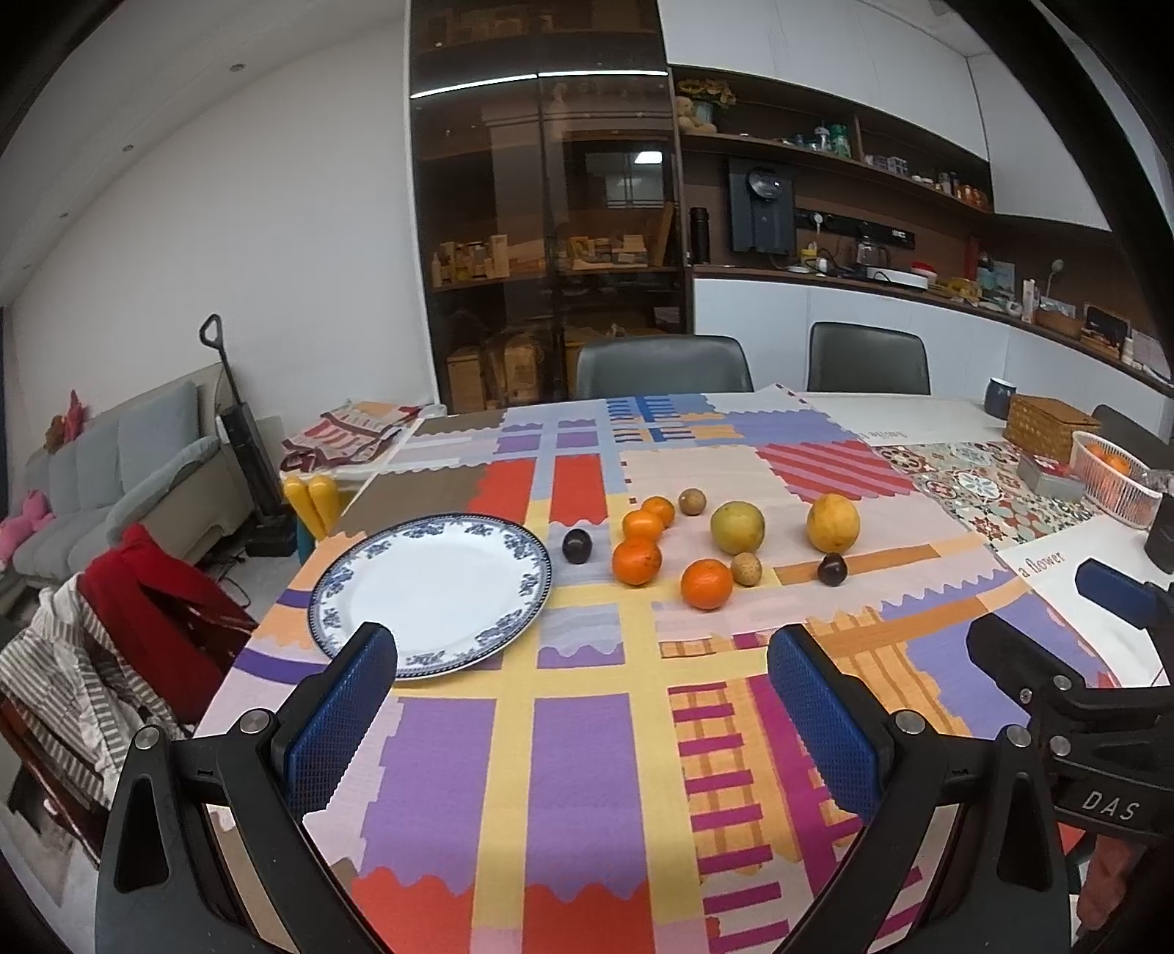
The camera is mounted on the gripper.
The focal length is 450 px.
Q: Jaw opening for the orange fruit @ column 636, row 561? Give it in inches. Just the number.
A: 1.6
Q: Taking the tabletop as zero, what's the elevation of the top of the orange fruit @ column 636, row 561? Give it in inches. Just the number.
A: 1.4
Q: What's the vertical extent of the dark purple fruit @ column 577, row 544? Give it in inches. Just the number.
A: 0.9
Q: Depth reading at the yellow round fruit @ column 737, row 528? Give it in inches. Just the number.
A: 14.7
